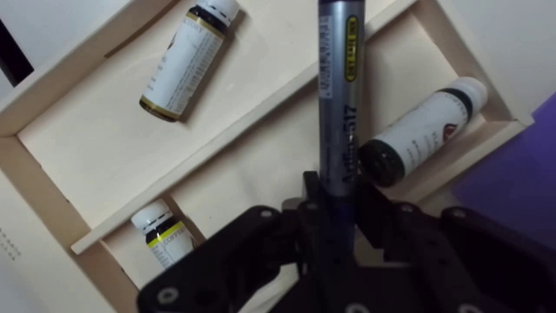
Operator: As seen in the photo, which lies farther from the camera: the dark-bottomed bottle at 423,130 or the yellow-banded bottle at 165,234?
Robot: the yellow-banded bottle
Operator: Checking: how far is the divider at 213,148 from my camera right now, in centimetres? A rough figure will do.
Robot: roughly 19 cm
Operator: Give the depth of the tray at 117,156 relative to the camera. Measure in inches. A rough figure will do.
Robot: roughly 8 in
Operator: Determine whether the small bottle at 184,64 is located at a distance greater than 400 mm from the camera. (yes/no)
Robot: no
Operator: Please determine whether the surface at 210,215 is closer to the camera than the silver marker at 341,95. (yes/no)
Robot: no
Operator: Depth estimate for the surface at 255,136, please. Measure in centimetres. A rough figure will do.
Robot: roughly 20 cm
